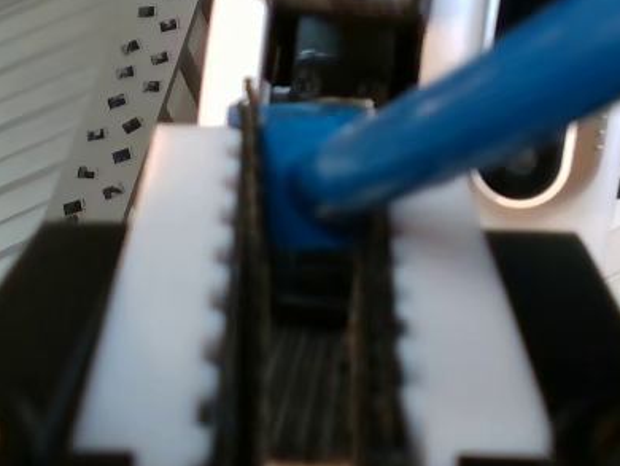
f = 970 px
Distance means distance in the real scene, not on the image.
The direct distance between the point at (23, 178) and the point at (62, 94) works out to twenty-six centimetres.
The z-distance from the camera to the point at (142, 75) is two hundred sixty-seven centimetres.
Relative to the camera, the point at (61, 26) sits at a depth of two hundred sixty-eight centimetres.
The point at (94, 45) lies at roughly two hundred sixty-eight centimetres from the camera.
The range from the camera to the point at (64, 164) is two hundred sixty-three centimetres.
